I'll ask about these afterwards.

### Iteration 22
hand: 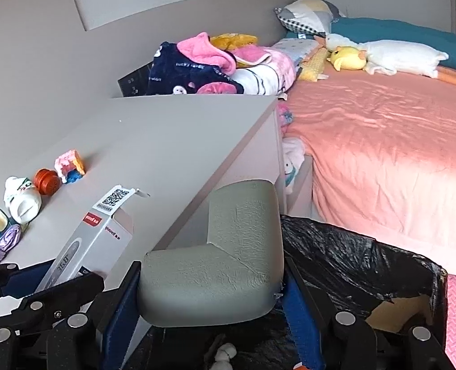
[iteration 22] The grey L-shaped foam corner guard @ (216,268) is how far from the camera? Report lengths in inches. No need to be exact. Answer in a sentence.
Its depth is about 4 inches.
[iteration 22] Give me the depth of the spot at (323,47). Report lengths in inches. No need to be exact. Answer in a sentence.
I'd say 59 inches.

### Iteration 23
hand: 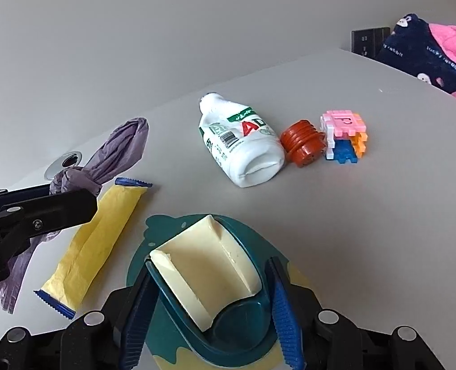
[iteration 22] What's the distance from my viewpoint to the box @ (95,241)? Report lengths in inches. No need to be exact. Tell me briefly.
Approximately 6 inches.
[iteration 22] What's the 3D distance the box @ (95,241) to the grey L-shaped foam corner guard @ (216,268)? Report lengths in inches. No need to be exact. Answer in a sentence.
My estimate is 3 inches.
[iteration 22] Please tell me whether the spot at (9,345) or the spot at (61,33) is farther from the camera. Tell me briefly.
The spot at (61,33), by depth.
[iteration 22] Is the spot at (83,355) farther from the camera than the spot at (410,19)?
no
